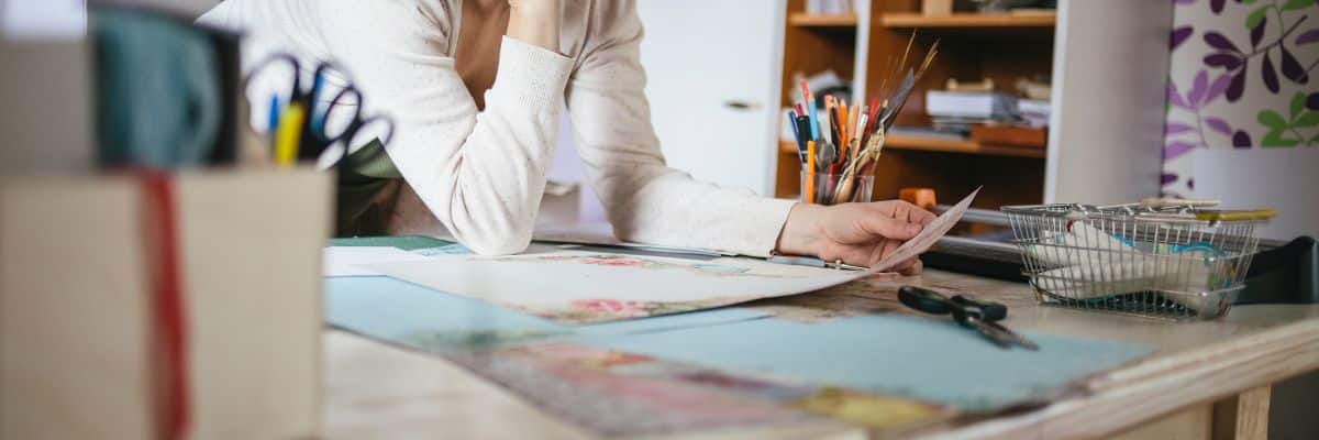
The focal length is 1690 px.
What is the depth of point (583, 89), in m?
2.17
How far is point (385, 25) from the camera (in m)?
1.85
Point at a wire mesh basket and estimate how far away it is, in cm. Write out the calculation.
Position in the image: (1137, 255)
Opposite edges: (1021, 250), (1248, 261)
Size in pixels = sqrt((1248 - 1021)^2 + (261 - 250)^2) = 227 px
Real size ≈ 20.3 cm
Depth = focal length * real size / size in pixels = 1690 * 20.3 / 227 = 151.1 cm
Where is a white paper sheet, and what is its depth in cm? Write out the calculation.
Position in the image: (631, 277)
Opposite edges: (367, 267), (957, 220)
Size in pixels = sqrt((957 - 367)^2 + (267 - 220)^2) = 592 px
Real size ≈ 55.2 cm
Depth = focal length * real size / size in pixels = 1690 * 55.2 / 592 = 157.6 cm
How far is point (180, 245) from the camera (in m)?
0.96
